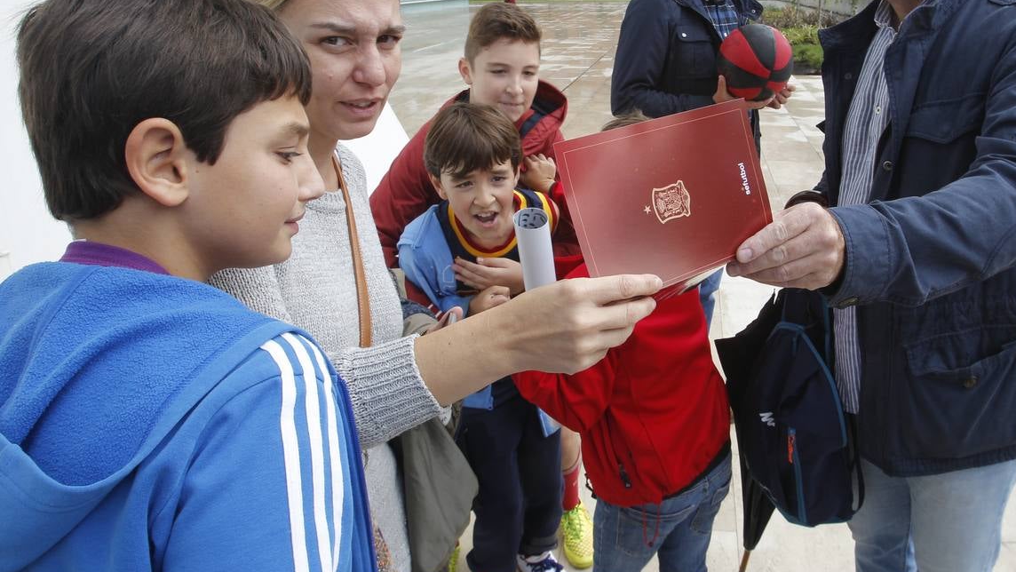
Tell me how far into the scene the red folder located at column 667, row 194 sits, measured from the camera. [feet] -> approximately 4.5ft
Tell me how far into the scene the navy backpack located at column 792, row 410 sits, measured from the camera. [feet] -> approximately 6.0ft
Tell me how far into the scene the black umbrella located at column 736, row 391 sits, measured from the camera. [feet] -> approximately 6.5ft
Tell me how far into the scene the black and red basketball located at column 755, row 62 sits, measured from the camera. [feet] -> approximately 9.0ft
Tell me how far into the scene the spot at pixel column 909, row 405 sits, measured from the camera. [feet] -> approximately 5.5ft
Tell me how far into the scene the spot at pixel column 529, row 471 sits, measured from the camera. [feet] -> approximately 7.4ft
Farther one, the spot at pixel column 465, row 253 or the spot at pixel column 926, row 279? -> the spot at pixel column 465, row 253
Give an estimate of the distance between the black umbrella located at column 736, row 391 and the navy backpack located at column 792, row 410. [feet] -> approximately 0.6ft
